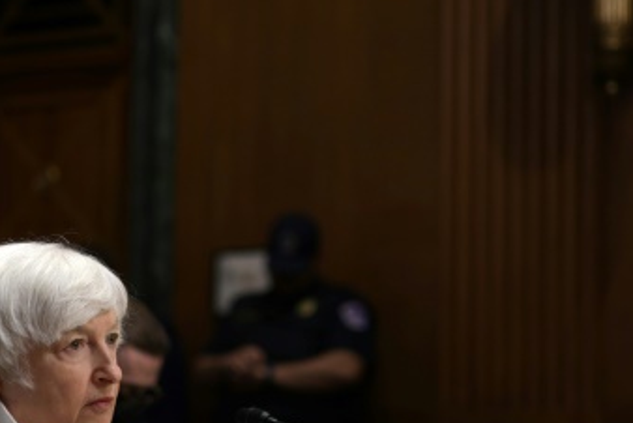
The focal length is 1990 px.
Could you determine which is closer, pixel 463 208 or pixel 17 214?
pixel 463 208

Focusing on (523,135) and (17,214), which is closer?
(523,135)

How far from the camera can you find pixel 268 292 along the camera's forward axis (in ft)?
24.5

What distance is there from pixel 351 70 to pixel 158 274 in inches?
45.7

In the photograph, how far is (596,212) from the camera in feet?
23.2

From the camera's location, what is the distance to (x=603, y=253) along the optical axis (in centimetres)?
709

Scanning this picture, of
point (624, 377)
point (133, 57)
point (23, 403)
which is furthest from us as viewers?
point (133, 57)

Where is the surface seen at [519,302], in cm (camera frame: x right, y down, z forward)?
(74, 33, 722)

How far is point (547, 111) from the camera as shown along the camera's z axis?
722 cm

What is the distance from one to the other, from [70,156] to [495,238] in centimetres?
219

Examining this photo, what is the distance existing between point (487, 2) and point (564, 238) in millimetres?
939

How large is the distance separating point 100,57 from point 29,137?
512mm

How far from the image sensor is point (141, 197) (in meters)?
8.15

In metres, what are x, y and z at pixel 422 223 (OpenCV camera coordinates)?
(0.40, 0.05, 7.45)

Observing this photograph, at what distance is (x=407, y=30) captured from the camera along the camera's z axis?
7.56 m

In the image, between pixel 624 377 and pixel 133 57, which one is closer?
pixel 624 377

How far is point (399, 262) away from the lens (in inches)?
294

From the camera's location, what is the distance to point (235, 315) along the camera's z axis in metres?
7.46

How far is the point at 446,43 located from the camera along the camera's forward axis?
24.4 ft

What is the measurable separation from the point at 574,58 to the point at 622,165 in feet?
1.42

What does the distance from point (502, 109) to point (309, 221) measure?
82 centimetres

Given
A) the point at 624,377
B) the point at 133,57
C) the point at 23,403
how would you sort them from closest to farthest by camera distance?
the point at 23,403
the point at 624,377
the point at 133,57

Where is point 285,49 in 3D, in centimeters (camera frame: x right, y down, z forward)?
(-12, -64, 786)
